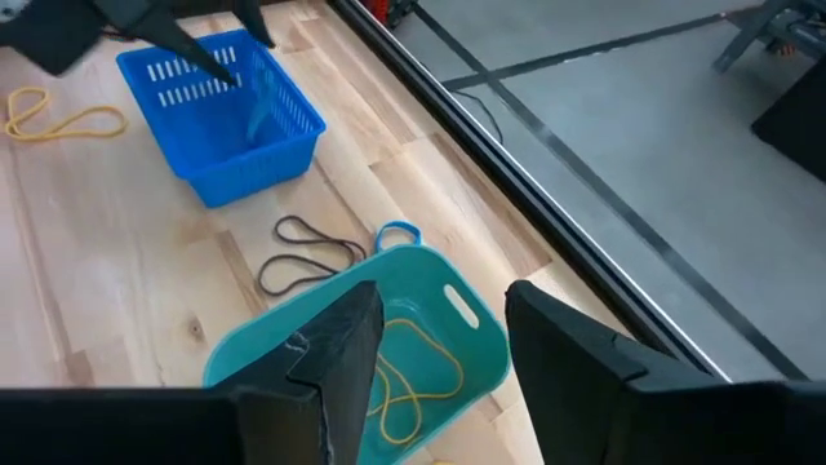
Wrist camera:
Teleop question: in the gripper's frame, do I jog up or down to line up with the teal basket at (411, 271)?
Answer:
down
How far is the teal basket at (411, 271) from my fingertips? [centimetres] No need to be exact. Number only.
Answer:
17
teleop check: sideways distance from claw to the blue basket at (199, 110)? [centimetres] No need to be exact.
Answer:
21 to the left
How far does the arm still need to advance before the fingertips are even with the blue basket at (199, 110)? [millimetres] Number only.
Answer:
307
